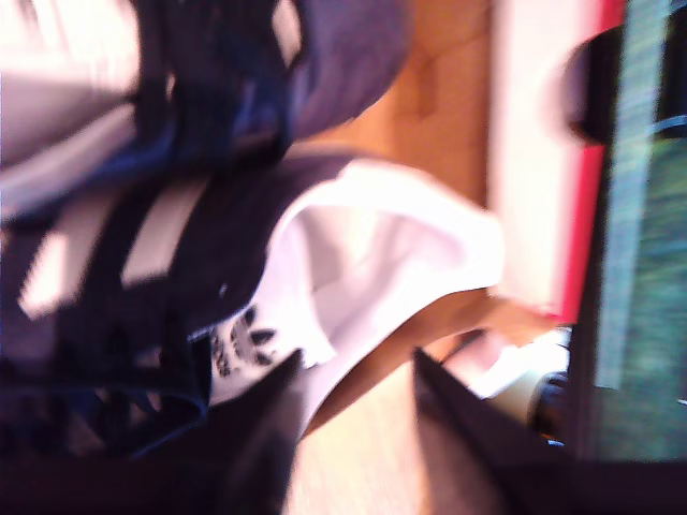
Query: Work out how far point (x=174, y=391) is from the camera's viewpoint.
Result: 13.5 centimetres
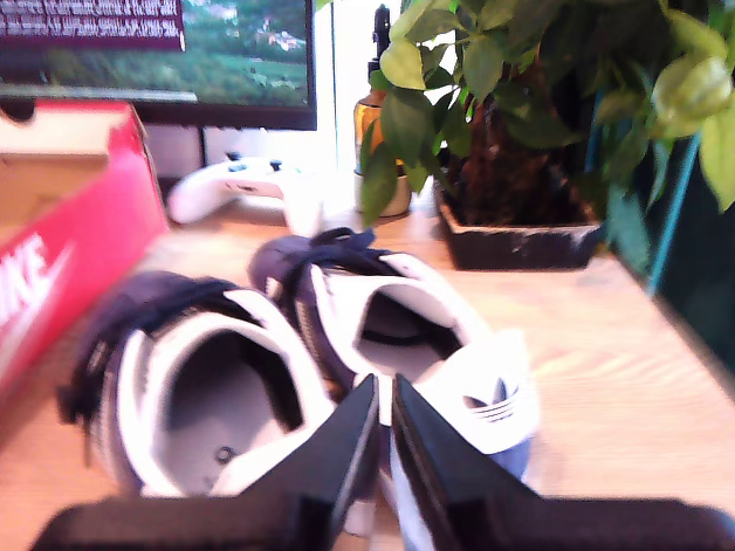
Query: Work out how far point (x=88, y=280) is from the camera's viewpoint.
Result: 37.7 centimetres
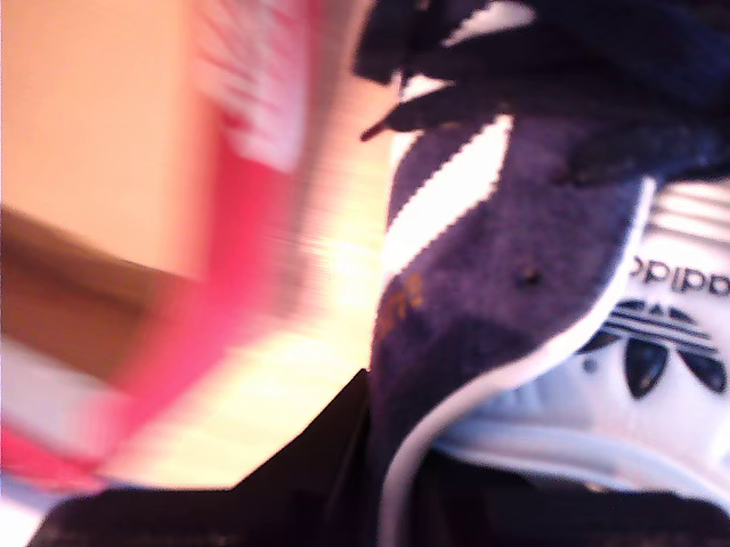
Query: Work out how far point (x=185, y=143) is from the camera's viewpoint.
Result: 26.1 centimetres
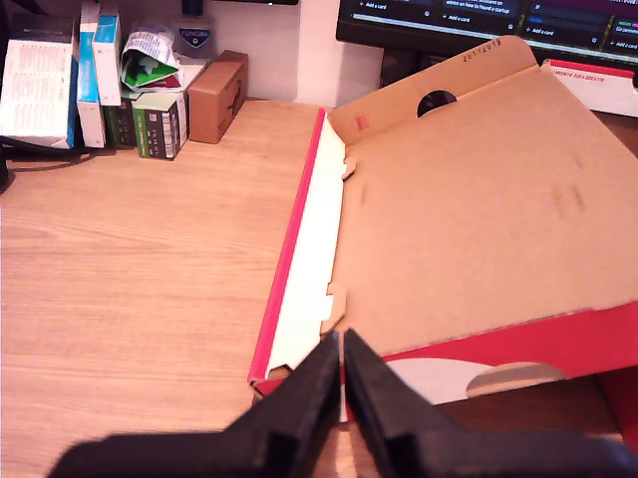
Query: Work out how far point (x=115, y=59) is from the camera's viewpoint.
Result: 38.0 centimetres
